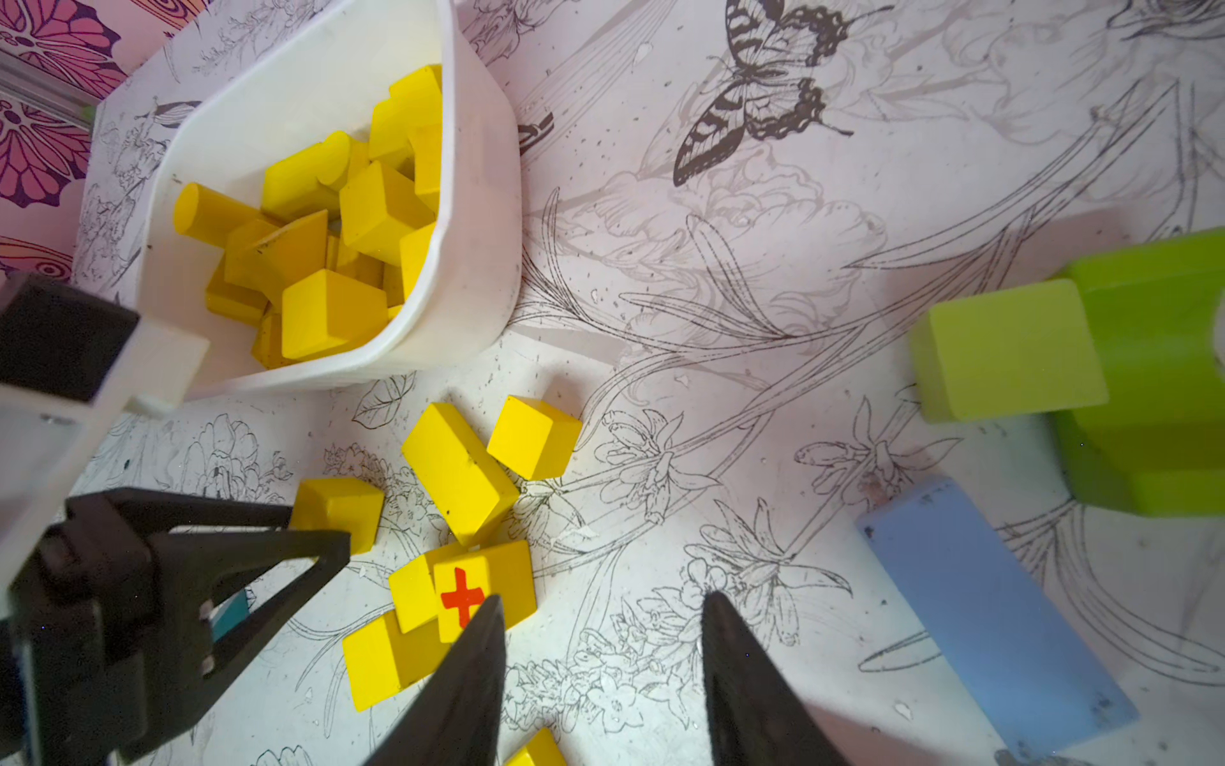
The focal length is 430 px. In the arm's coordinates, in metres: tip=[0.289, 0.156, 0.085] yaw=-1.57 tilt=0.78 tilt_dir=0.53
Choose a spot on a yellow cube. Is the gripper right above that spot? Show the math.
Yellow cube: pixel (389, 658)
Where the gripper would land: (693, 556)
Gap right in the picture ≈ -0.123 m
Gap up in the picture ≈ -0.045 m
Picture right, in the arm's axes = (cos(yaw), sin(yaw)) = (cos(-1.57), sin(-1.57)) = (0.001, -1.000)
Picture up, in the arm's axes = (-sin(yaw), cos(yaw)) = (1.000, 0.001)
Move = gap right × picture right + gap up × picture up = -0.123 × (0.001, -1.000) + (-0.045) × (1.000, 0.001) = (-0.045, 0.123) m
Goal = tip + move = (0.289, 0.156) + (-0.045, 0.123) = (0.244, 0.279) m
Length of the move = √((-0.045)² + 0.123²) = 0.131 m
Lined up (within 0.02 m)? 0.131 ≥ 0.02, so no
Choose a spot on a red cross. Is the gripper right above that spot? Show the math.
Red cross: pixel (461, 599)
Where the gripper would land: (693, 556)
Gap right in the picture ≈ -0.085 m
Gap up in the picture ≈ -0.018 m
Picture right, in the arm's axes = (cos(yaw), sin(yaw)) = (cos(-1.57), sin(-1.57)) = (0.001, -1.000)
Picture up, in the arm's axes = (-sin(yaw), cos(yaw)) = (1.000, 0.001)
Move = gap right × picture right + gap up × picture up = -0.085 × (0.001, -1.000) + (-0.018) × (1.000, 0.001) = (-0.018, 0.085) m
Goal = tip + move = (0.289, 0.156) + (-0.018, 0.085) = (0.271, 0.241) m
Length of the move = √((-0.018)² + 0.085²) = 0.087 m
Lined up (within 0.02 m)? 0.087 ≥ 0.02, so no
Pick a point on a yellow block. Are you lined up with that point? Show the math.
Yellow block: pixel (469, 488)
Where the gripper would land: (693, 556)
Gap right in the picture ≈ -0.097 m
Gap up in the picture ≈ 0.021 m
Picture right, in the arm's axes = (cos(yaw), sin(yaw)) = (cos(-1.57), sin(-1.57)) = (0.001, -1.000)
Picture up, in the arm's axes = (-sin(yaw), cos(yaw)) = (1.000, 0.001)
Move = gap right × picture right + gap up × picture up = -0.097 × (0.001, -1.000) + 0.021 × (1.000, 0.001) = (0.021, 0.097) m
Goal = tip + move = (0.289, 0.156) + (0.021, 0.097) = (0.310, 0.253) m
Length of the move = √(0.021² + 0.097²) = 0.099 m
Lined up (within 0.02 m)? 0.099 ≥ 0.02, so no
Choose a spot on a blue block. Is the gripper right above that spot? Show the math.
Blue block: pixel (1044, 690)
Where the gripper would land: (693, 556)
Gap right in the picture ≈ 0.092 m
Gap up in the picture ≈ -0.019 m
Picture right, in the arm's axes = (cos(yaw), sin(yaw)) = (cos(-1.57), sin(-1.57)) = (0.001, -1.000)
Picture up, in the arm's axes = (-sin(yaw), cos(yaw)) = (1.000, 0.001)
Move = gap right × picture right + gap up × picture up = 0.092 × (0.001, -1.000) + (-0.019) × (1.000, 0.001) = (-0.019, -0.092) m
Goal = tip + move = (0.289, 0.156) + (-0.019, -0.092) = (0.270, 0.064) m
Length of the move = √((-0.019)² + (-0.092)²) = 0.094 m
Lined up (within 0.02 m)? 0.094 ≥ 0.02, so no
